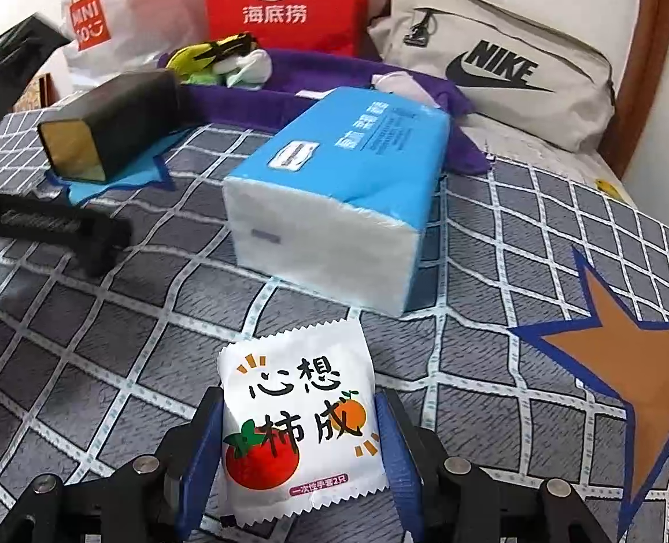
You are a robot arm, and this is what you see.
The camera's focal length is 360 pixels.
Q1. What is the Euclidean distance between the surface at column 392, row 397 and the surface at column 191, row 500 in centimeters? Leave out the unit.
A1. 6.8

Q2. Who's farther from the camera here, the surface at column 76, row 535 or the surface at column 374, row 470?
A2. surface at column 374, row 470

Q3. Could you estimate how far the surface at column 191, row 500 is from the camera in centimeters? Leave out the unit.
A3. 6.2

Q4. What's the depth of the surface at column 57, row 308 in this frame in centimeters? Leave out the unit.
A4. 15.0

